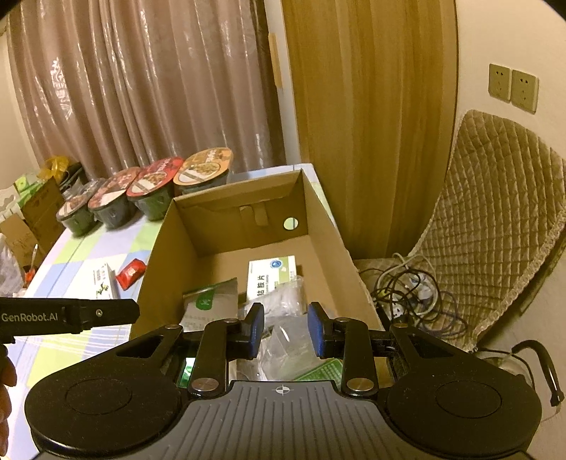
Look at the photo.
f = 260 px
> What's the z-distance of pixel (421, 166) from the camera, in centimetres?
About 70.8 cm
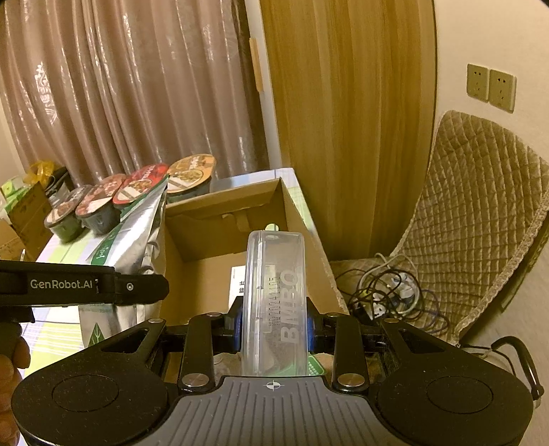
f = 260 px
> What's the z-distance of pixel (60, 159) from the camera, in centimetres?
About 121.9 cm
